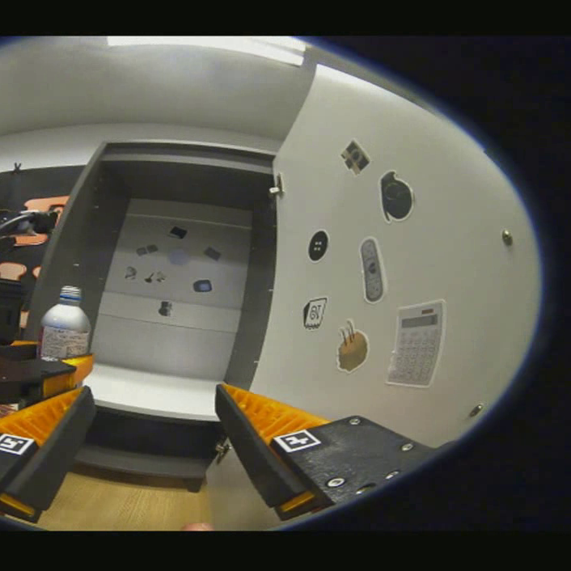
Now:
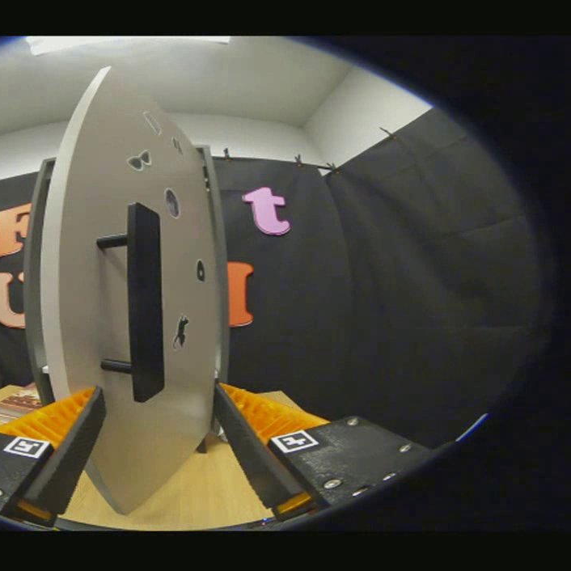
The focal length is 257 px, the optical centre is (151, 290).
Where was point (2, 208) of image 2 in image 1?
[36, 196]
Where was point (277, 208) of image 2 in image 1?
hidden
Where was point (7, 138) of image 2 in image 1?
[56, 132]
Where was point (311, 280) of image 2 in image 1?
hidden
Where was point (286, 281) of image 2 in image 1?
hidden
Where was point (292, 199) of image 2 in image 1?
hidden
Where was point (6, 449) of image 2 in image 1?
on the gripper
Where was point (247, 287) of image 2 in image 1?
hidden
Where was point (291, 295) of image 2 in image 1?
hidden
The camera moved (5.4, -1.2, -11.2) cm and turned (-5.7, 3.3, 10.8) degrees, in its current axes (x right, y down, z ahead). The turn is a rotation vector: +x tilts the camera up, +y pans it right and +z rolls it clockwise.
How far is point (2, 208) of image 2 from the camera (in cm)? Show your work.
Same point in image 1: (36, 196)
Lens distortion: too large to triangulate
Estimated depth ≈ 100.7 cm
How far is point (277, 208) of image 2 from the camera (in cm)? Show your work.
Same point in image 1: hidden, so can't triangulate
Estimated depth ≈ 98.2 cm
